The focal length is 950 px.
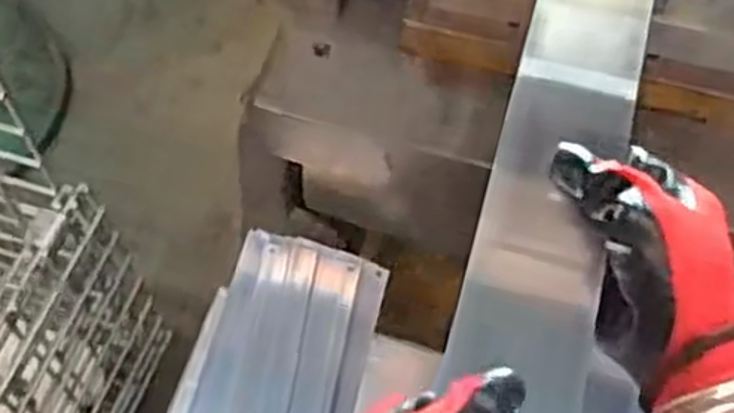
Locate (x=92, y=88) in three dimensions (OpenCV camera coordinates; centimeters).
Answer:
(-40.7, -17.5, 137.2)

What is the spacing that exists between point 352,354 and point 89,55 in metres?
0.913

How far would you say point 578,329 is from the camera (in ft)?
1.483

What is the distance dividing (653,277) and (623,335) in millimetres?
32

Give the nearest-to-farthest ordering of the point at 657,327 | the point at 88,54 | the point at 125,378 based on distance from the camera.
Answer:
the point at 657,327, the point at 125,378, the point at 88,54

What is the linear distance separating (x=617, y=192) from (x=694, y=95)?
0.489ft

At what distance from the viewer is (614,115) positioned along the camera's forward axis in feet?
1.650

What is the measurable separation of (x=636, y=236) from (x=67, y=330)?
1.883 feet

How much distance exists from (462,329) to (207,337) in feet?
0.862

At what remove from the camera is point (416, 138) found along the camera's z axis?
59.0 cm

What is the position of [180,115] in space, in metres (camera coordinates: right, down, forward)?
(-0.272, -0.133, 1.358)

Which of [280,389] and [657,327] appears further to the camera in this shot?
[280,389]

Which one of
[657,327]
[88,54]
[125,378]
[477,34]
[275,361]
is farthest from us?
[88,54]

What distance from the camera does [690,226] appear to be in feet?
1.460

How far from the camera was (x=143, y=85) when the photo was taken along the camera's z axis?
1376 mm

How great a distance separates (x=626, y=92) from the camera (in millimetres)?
505

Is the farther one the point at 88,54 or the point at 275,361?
the point at 88,54

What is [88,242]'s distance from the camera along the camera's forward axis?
831mm

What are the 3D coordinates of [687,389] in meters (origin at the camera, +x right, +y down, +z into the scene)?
(0.131, 0.076, 0.410)

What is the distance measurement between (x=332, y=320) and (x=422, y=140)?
0.147m

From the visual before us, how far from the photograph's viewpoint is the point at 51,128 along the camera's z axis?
1347 millimetres

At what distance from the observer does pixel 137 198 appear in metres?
1.341

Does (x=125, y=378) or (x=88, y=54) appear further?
(x=88, y=54)
